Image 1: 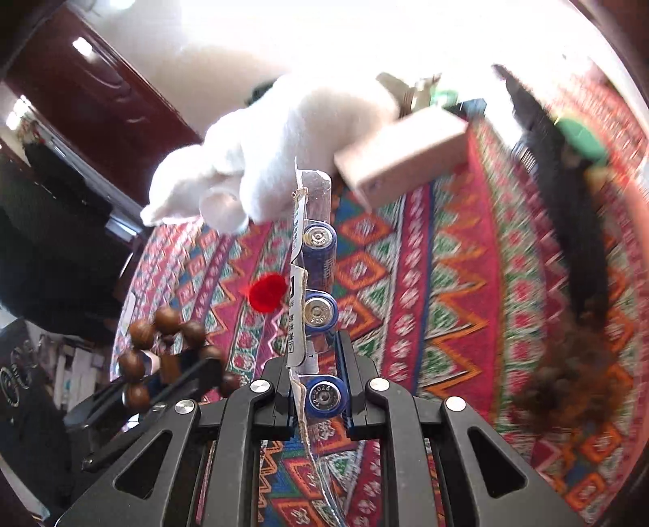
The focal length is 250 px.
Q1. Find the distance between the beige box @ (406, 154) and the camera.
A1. around 16.9 cm

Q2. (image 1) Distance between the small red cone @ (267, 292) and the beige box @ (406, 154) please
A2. around 15.9 cm

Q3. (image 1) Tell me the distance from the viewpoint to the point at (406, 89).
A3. around 22.0 cm

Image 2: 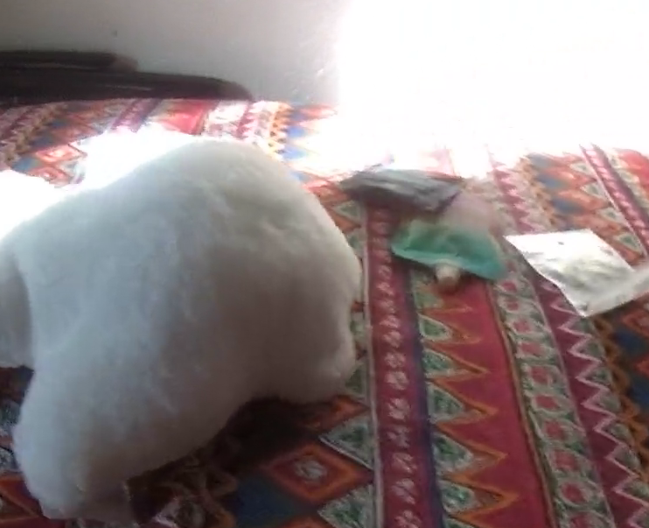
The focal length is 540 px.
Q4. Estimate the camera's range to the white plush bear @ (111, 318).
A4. around 20.7 cm

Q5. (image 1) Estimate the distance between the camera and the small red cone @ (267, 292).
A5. around 20.6 cm

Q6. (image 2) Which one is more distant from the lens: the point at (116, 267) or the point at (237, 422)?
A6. the point at (237, 422)

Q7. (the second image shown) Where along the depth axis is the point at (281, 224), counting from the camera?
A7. around 23.7 cm

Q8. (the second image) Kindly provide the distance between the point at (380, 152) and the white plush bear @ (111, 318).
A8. around 27.6 cm

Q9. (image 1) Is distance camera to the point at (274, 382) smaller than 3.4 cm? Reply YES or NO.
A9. NO

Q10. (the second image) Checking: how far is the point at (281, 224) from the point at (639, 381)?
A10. around 20.6 cm

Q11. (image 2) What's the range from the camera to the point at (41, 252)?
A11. around 21.3 cm

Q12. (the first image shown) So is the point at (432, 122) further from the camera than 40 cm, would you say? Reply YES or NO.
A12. NO

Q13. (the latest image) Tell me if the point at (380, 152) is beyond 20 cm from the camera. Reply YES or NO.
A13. YES

